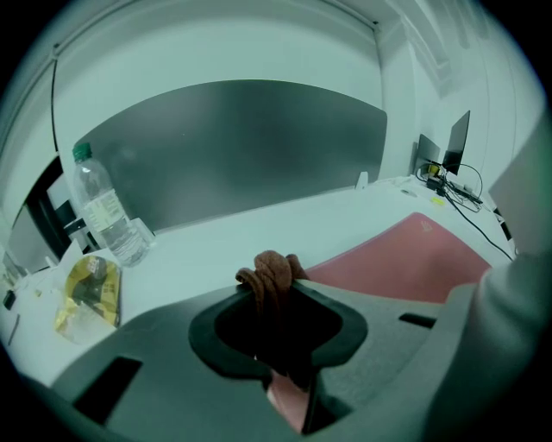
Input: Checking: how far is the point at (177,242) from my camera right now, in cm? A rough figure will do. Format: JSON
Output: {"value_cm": 21}
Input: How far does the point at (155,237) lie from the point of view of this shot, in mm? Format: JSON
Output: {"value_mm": 218}
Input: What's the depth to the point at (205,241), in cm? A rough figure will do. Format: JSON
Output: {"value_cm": 21}
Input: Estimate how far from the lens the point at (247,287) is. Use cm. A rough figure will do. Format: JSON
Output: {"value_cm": 8}
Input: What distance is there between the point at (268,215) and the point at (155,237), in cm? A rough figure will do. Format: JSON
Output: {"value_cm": 25}
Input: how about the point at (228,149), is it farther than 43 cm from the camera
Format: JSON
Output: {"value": false}
